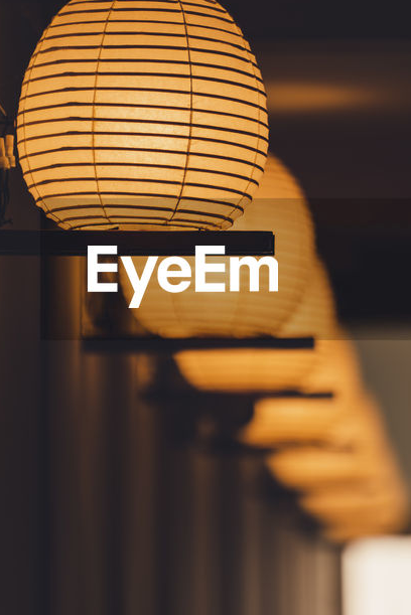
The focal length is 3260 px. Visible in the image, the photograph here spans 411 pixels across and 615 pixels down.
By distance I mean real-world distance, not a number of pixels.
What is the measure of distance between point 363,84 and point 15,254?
270 inches

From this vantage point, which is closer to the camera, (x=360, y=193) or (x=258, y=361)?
(x=258, y=361)

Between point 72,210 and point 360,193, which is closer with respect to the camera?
point 72,210

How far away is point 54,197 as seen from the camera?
447 cm

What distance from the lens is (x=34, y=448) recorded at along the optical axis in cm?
756

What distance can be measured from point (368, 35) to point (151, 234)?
5.81 m

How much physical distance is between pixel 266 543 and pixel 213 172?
12.0 meters

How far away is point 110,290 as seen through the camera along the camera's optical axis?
732cm

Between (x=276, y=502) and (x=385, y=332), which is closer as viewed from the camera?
(x=276, y=502)

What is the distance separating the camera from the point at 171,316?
21.2 feet

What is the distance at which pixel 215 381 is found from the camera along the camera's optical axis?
7.93m

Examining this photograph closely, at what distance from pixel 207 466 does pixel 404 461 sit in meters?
10.8

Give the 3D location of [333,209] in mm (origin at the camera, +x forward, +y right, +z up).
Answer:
(15800, 622, 473)

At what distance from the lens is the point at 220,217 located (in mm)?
4484

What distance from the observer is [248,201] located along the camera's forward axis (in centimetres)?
466

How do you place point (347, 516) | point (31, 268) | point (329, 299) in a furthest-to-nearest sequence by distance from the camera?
point (347, 516), point (329, 299), point (31, 268)

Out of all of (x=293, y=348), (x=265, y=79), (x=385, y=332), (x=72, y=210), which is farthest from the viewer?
(x=385, y=332)

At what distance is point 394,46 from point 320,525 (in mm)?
8168

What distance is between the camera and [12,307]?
732 cm

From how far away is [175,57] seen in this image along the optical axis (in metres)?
4.40

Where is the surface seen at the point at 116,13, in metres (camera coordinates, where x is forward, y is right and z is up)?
(4.51, -0.12, 0.41)

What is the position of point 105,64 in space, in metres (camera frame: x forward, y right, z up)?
(4.41, -0.14, 0.33)

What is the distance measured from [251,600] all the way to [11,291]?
7.67 m
